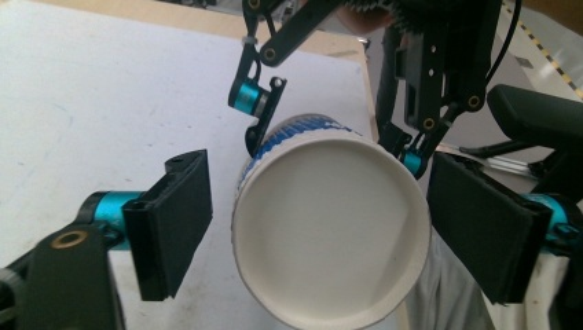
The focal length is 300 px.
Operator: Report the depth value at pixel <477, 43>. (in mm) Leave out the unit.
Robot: 129
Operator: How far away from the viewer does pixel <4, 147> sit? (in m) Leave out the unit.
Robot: 0.26
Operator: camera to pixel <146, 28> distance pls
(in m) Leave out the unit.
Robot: 0.41
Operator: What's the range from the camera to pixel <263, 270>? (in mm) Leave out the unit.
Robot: 102
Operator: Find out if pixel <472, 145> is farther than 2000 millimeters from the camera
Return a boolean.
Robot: False
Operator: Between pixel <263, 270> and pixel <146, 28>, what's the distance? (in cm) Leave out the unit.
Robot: 43
